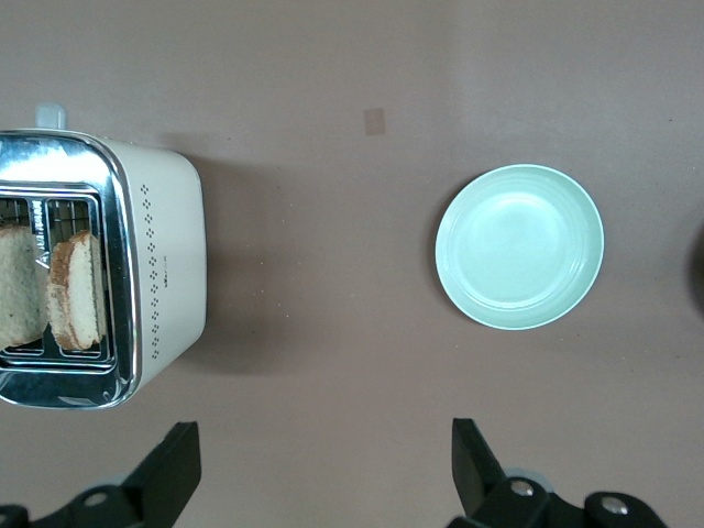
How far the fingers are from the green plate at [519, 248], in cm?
42.4cm.
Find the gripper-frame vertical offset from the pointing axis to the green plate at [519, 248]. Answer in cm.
Up by 5.6cm.
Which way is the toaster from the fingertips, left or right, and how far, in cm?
Left by 17.9cm.
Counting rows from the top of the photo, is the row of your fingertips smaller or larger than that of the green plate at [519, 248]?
Larger.
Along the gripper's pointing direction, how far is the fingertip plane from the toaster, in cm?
23.9cm.
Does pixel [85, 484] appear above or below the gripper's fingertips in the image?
Below.
